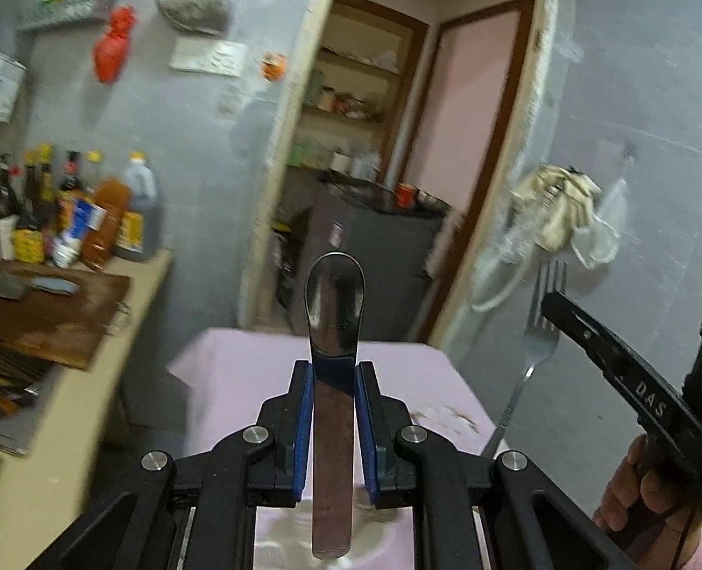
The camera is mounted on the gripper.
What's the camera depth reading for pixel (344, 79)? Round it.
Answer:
187 centimetres
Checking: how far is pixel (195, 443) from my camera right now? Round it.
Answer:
36 centimetres
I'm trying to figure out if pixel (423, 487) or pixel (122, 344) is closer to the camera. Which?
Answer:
Pixel (423, 487)
